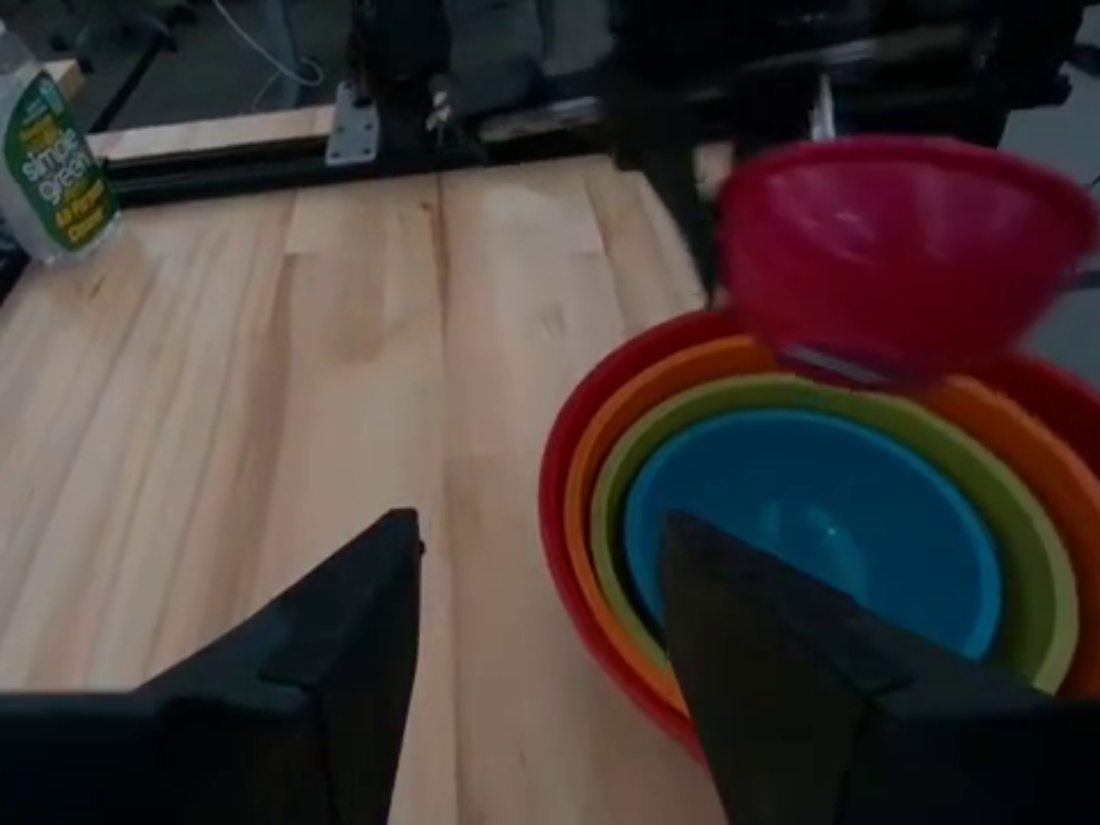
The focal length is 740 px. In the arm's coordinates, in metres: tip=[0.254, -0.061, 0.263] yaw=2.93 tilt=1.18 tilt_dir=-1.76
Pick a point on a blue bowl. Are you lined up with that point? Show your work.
Blue bowl: pixel (800, 482)
Spot straight below the gripper: below the picture
Offset right in the picture ≈ 0.134 m
Offset up in the picture ≈ 0.188 m
Picture right, in the arm's axes = (cos(yaw), sin(yaw)) = (cos(2.93), sin(2.93)) = (-0.978, 0.210)
Picture up, in the arm's axes = (-sin(yaw), cos(yaw)) = (-0.210, -0.978)
Move = offset right × picture right + offset up × picture up = 0.134 × (-0.978, 0.210) + 0.188 × (-0.210, -0.978) = (-0.171, -0.156) m
New position = tip + move = (0.254, -0.061) + (-0.171, -0.156) = (0.083, -0.217) m
Length of the move = √((-0.171)² + (-0.156)²) = 0.231 m
Lined up (within 0.02 m)? 0.231 ≥ 0.02, so no
